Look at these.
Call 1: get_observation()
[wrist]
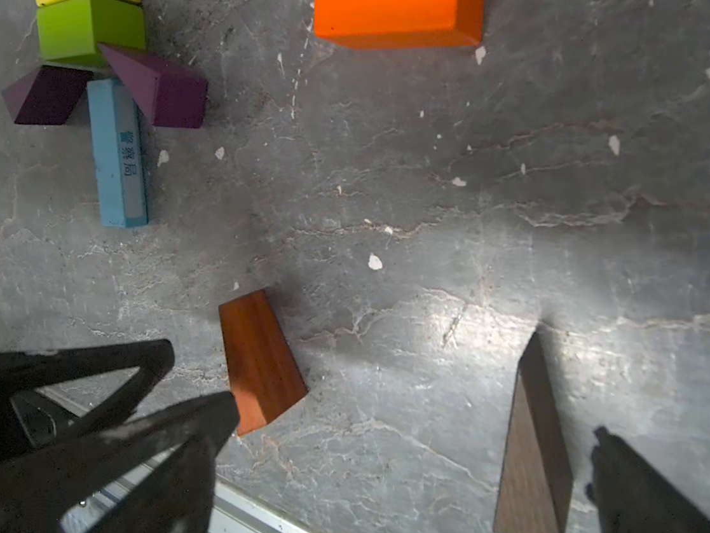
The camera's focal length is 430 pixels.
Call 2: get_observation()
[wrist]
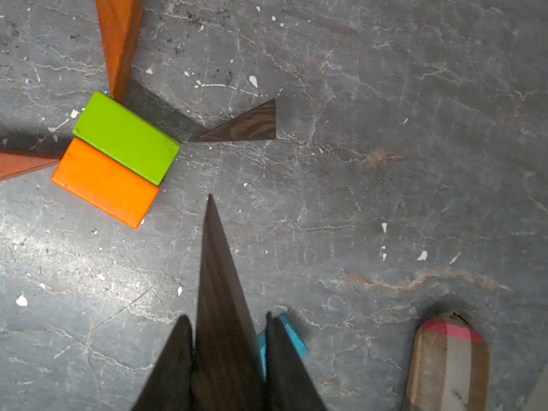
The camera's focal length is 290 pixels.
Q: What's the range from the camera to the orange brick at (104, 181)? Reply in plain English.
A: Measured from the camera, the orange brick at (104, 181) is 17.8 cm away.
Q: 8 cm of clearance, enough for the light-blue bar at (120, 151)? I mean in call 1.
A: Yes.
